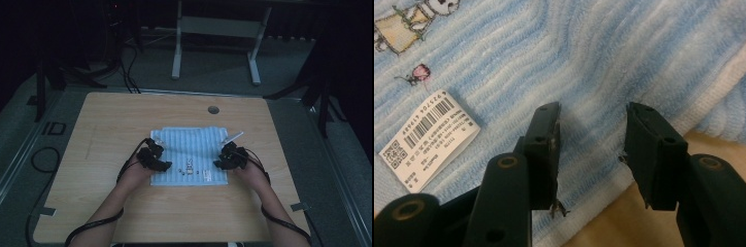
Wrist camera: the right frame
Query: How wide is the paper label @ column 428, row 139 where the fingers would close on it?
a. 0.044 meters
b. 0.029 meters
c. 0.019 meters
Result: b.
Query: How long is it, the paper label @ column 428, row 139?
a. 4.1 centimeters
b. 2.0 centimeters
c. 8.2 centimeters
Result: a.
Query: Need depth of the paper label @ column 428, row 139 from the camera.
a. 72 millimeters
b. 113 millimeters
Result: b.
